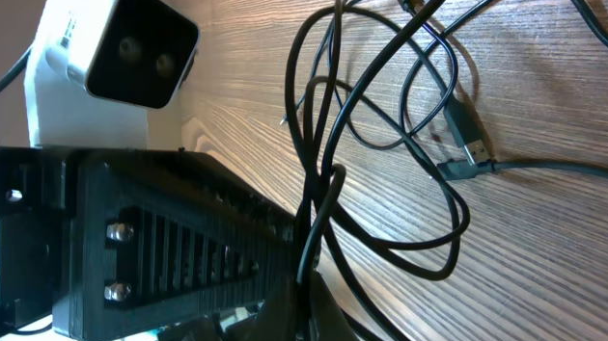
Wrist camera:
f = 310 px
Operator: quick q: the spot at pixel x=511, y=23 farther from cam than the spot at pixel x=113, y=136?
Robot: yes
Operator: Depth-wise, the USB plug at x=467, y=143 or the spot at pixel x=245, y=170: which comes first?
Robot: the USB plug at x=467, y=143
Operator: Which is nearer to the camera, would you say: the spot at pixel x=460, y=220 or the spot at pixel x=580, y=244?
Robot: the spot at pixel x=580, y=244
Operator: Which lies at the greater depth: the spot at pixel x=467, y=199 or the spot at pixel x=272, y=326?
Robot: the spot at pixel x=467, y=199
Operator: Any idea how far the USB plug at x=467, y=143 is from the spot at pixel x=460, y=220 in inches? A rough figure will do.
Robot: ~2 inches
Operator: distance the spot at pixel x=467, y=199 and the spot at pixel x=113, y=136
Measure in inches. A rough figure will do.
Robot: ~8 inches
